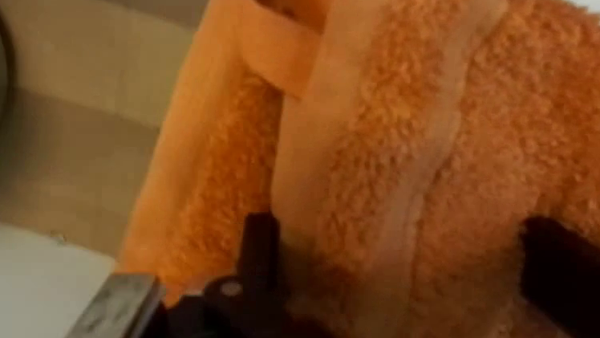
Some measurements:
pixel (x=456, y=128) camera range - 13.8 cm
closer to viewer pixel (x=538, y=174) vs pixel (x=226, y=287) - pixel (x=226, y=287)
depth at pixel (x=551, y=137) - 14.3 cm
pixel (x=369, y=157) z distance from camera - 13.2 cm
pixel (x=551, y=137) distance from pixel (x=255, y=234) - 7.6 cm
